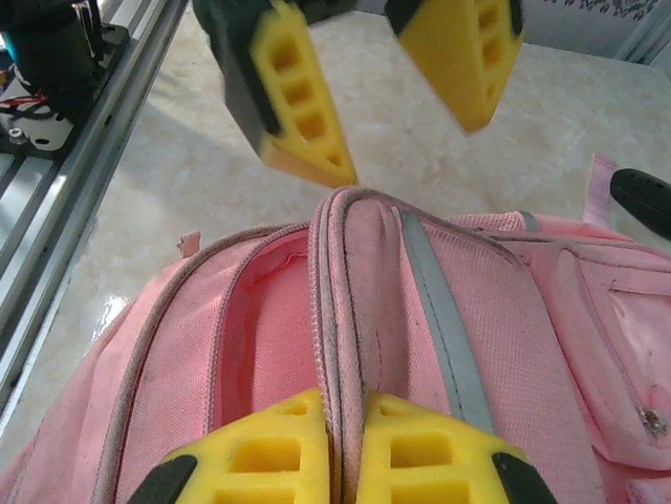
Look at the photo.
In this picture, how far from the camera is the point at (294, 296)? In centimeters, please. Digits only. 16.5
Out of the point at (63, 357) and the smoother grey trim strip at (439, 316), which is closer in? smoother grey trim strip at (439, 316)
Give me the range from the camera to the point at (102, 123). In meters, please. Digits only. 0.382
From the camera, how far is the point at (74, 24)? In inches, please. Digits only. 13.7
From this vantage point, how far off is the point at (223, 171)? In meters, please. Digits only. 0.373
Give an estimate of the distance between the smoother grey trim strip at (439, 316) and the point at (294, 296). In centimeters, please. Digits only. 5.7
